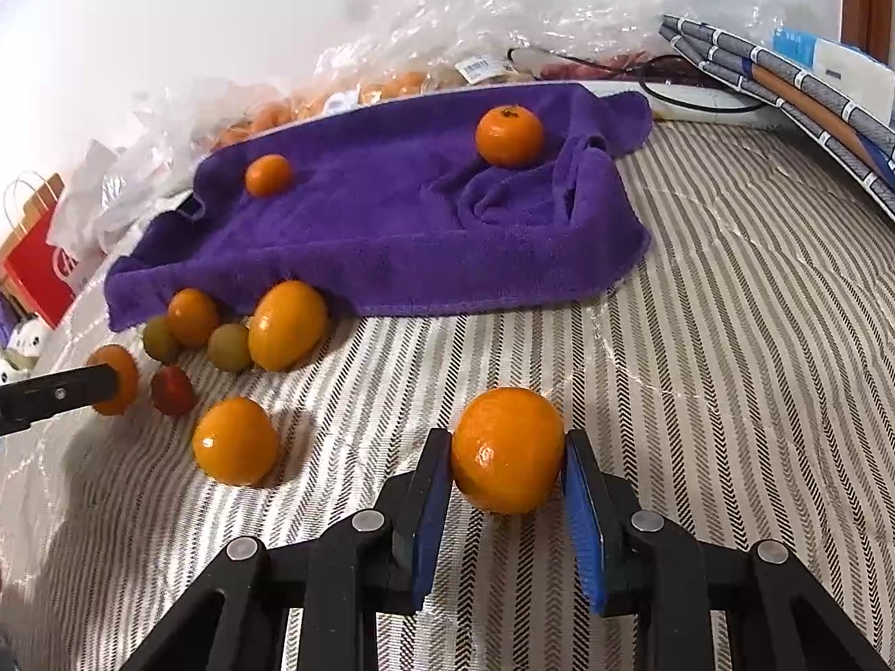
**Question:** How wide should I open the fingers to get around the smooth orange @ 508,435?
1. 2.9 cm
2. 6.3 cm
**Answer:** 1

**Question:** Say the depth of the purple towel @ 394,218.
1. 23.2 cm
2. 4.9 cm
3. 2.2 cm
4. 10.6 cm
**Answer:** 1

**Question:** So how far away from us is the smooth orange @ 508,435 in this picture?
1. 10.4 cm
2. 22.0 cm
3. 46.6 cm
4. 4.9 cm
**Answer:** 1

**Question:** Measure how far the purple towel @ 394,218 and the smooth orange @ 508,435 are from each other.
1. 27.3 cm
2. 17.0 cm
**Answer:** 2

